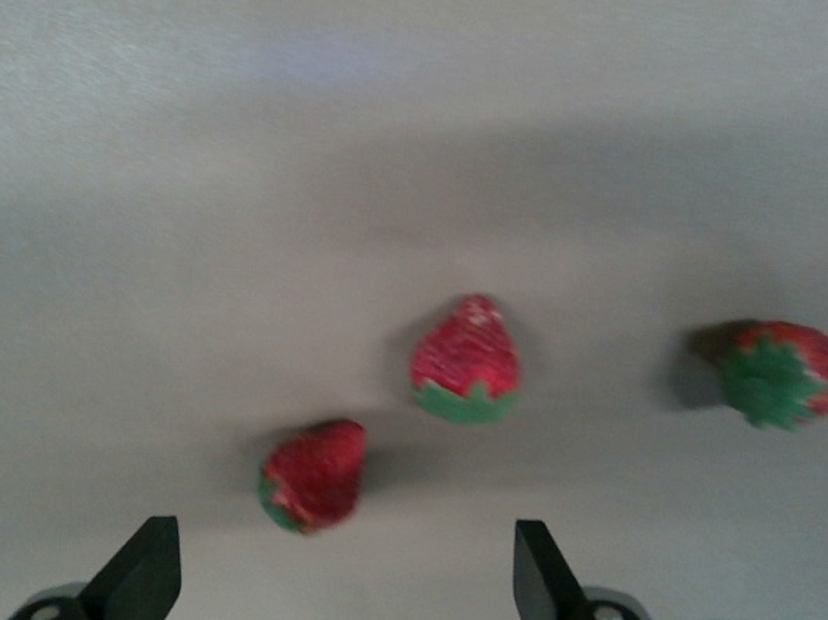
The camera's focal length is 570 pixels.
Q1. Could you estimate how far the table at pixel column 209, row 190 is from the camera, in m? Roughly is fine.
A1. 0.16 metres

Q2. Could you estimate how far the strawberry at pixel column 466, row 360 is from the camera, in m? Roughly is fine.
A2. 0.16 metres

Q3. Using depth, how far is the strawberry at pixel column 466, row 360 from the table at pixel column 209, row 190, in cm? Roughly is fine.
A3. 9 centimetres

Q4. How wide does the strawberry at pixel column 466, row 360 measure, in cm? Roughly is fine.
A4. 3 centimetres

